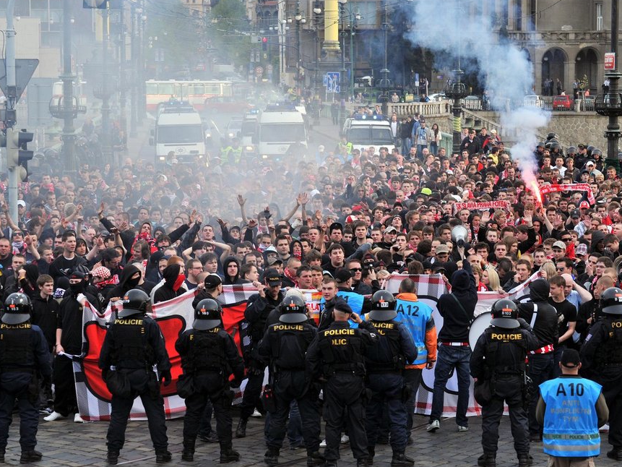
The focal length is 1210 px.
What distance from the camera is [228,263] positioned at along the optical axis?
13.3 m

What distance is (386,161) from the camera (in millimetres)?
29117

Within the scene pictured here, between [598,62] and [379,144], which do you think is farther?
[598,62]

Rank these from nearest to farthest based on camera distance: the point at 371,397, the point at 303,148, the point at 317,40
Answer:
the point at 371,397 → the point at 303,148 → the point at 317,40

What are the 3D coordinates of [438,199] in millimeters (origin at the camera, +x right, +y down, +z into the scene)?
(2221, -587, 21145)

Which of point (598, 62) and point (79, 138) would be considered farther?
point (598, 62)

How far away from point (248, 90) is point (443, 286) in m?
57.7

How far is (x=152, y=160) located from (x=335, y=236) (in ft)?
94.7

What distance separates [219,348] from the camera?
11.2 metres

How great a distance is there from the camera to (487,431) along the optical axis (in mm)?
11019

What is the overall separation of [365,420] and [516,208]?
848cm

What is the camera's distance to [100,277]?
1349 cm

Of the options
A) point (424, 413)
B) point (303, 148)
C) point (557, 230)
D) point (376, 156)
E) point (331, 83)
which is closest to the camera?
point (424, 413)

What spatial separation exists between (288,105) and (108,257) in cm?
2690

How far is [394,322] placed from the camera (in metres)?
11.1

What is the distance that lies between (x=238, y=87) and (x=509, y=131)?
3025 centimetres

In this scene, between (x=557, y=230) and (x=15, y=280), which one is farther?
(x=557, y=230)

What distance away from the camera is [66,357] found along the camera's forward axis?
1305 centimetres

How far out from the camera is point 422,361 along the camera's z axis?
11.8 m

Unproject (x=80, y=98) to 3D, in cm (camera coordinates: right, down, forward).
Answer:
(-1120, -655, 5873)

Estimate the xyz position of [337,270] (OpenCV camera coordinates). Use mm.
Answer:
(261, 374, 12157)

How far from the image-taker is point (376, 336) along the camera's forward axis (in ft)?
35.9

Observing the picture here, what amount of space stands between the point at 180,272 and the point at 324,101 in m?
53.2
